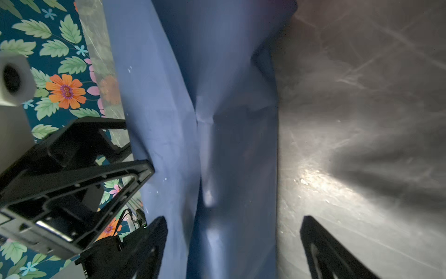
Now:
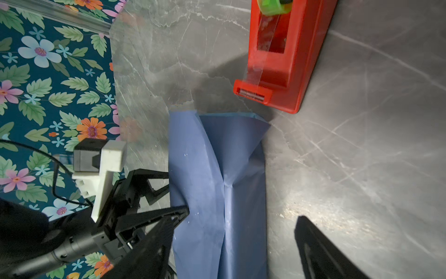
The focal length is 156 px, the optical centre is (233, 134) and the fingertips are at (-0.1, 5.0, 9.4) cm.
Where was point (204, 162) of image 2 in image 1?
[160, 79]
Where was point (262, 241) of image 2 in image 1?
[270, 218]
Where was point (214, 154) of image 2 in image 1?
[174, 56]
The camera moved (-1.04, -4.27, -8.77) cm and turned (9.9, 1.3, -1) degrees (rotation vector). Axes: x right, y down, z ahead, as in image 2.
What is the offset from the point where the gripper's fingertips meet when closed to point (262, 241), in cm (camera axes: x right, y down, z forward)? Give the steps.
Same point in image 1: (270, 218)
Lens distortion: small, but non-square pixels can throw off triangulation
Depth ≈ 21.1 cm
Right of the camera ≈ 3.9 cm
Down from the camera ≈ 13.6 cm
Offset = (right, down, depth) - fingertips = (3.9, 13.6, 21.1) - (-0.1, 5.0, 9.4) = (4.0, 8.6, 11.7) cm
Would closing now pinch that exact spot? no
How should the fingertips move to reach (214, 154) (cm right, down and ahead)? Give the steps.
Same point in image 1: (174, 56)
Lens distortion: small
Without the rotation = (174, 56) rotated by (-9.9, -1.3, 1) degrees = (175, 86)
Parallax in y = 86 - 154 = -68 px
Pixels from centre = 86 - 134 = -48 px
Depth = (focal length * move down - pixels from centre * move ahead) / parallax = (156 * (-4.27) - (-48) * (-8.77)) / (-68) = (-666.12 - 420.96) / (-68) = -1087.08 / (-68) = 16.0 cm
Right of the camera ≈ -1.9 cm
Down from the camera ≈ 1.9 cm
Offset = (right, down, depth) - fingertips = (-1.9, 1.9, 16.0) - (-0.1, 5.0, 9.4) = (-1.8, -3.1, 6.6) cm
Would closing now pinch that exact spot? no
